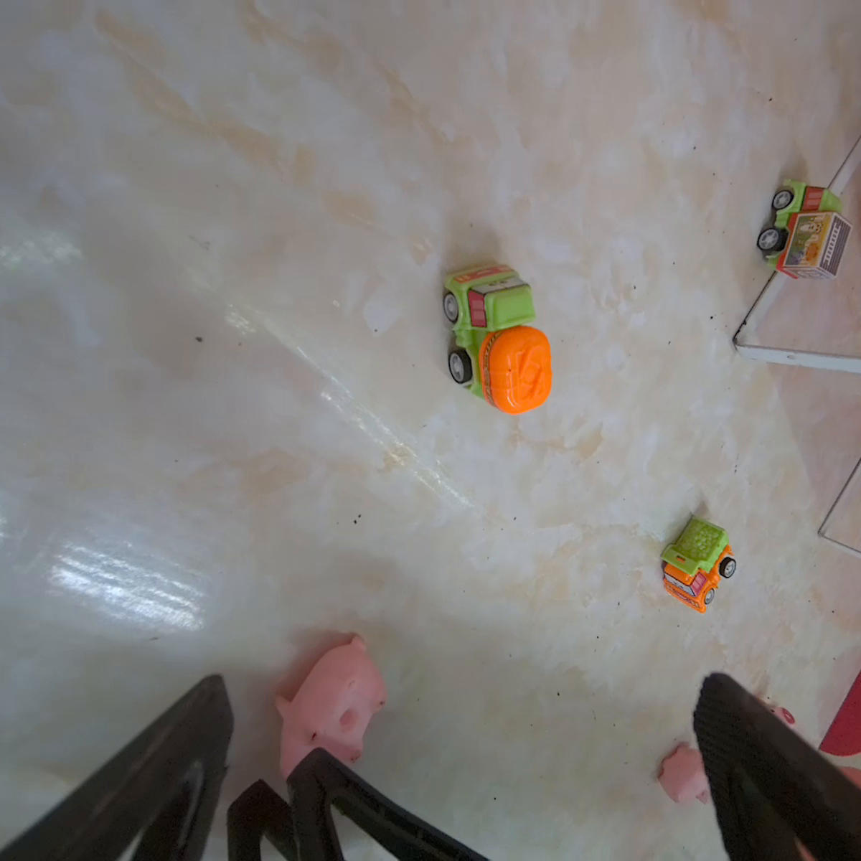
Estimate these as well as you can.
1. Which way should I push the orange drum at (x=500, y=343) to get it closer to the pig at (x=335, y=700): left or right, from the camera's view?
left
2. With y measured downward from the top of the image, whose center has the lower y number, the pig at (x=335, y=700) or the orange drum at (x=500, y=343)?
the orange drum
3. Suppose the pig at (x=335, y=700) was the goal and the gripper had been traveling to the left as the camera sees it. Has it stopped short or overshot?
stopped short
